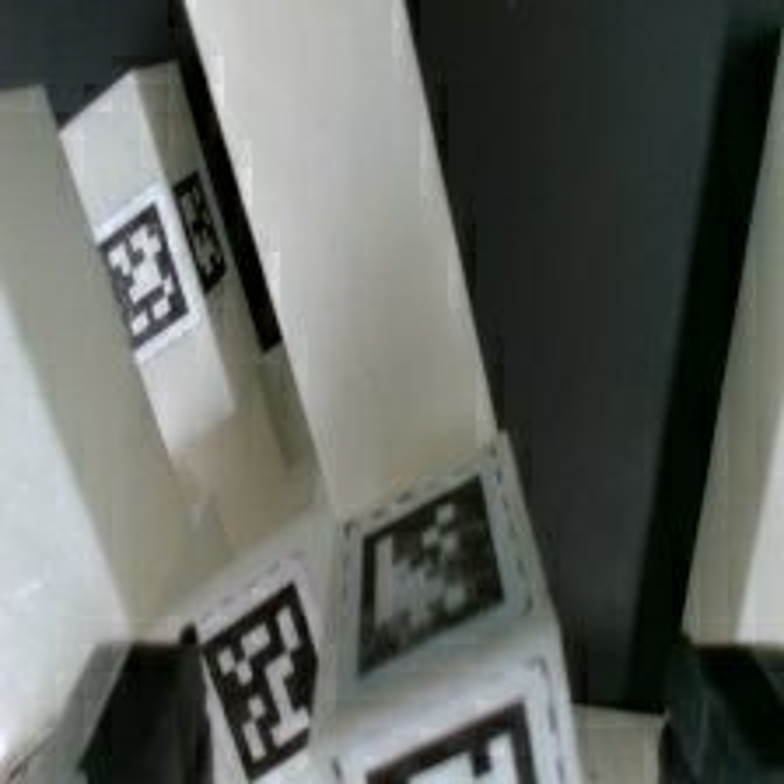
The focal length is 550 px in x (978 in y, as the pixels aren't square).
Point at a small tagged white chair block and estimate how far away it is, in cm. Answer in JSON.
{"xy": [323, 110], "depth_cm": 9.4}
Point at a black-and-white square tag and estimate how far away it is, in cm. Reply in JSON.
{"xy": [260, 656], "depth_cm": 11.1}
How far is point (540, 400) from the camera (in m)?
0.202
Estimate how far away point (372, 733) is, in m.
0.074
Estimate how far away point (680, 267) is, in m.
0.194
